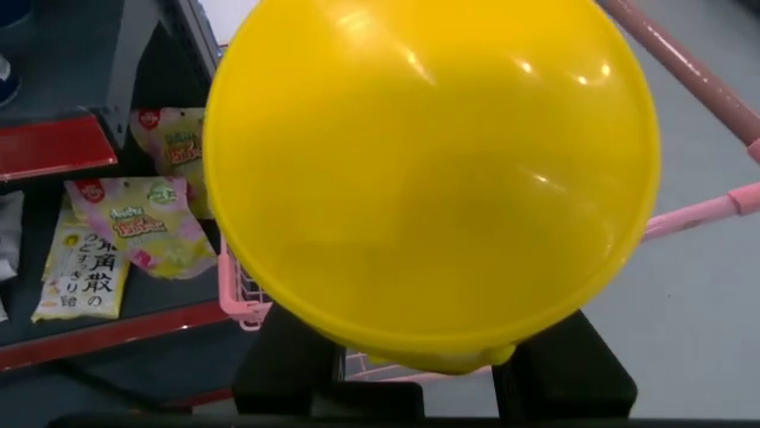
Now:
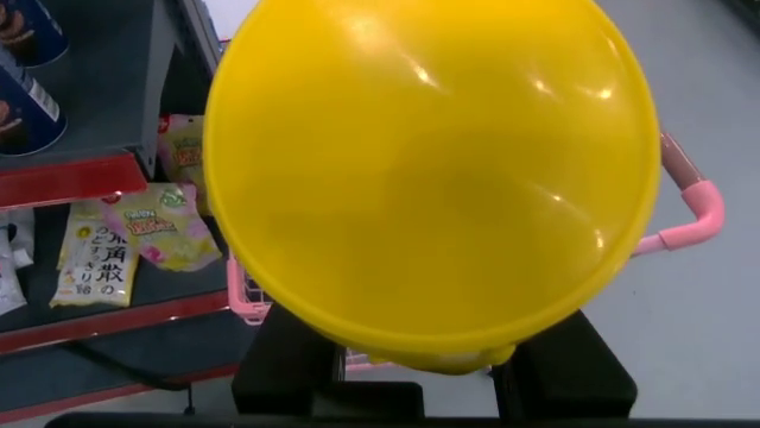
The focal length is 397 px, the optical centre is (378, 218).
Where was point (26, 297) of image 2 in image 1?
[8, 313]
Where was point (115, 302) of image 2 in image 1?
[103, 314]
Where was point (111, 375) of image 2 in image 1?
[106, 401]
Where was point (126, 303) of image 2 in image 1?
[115, 315]
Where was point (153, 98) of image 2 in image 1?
[127, 63]
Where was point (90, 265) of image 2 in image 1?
[77, 275]
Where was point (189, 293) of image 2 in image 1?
[183, 302]
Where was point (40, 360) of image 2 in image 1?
[32, 387]
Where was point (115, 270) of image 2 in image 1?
[104, 279]
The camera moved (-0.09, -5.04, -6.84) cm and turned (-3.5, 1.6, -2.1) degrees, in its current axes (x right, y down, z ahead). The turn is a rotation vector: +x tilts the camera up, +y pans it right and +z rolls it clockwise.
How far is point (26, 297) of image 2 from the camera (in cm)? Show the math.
Match in image 1: (8, 313)
Lens distortion: small
Without the rotation = (8, 313) rotated by (3.5, -1.6, 2.1) degrees = (-12, 276)
Disparity in x = -12 − 26 = -38 px
Pixels from centre = -12 − 378 = -390 px
Depth = (focal length × move right − pixels from centre × move ahead) / disparity = (397 × (-0.09) − (-390) × (-6.84)) / (-38) = (-35.73 − 2667.6) / (-38) = -2703.33 / (-38) = 71.1 cm
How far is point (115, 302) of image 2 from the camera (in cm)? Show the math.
Match in image 1: (103, 314)
Lens distortion: small
Without the rotation = (103, 314) rotated by (3.5, -1.6, 2.1) degrees = (87, 280)
Disparity in x = 87 − 115 = -28 px
Pixels from centre = 87 − 378 = -291 px
Depth = (focal length × move right − pixels from centre × move ahead) / disparity = (397 × (-0.09) − (-291) × (-6.84)) / (-28) = (-35.73 − 1990.44) / (-28) = -2026.17 / (-28) = 72.4 cm
